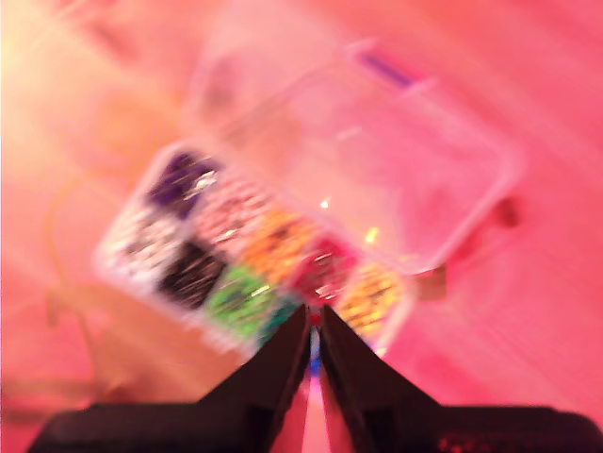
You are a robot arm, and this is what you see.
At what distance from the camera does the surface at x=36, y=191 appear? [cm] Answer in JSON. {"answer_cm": 19.3}
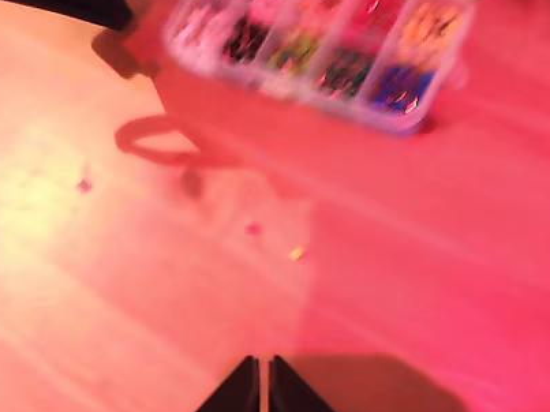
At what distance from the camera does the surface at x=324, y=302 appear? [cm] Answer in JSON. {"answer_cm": 24.4}
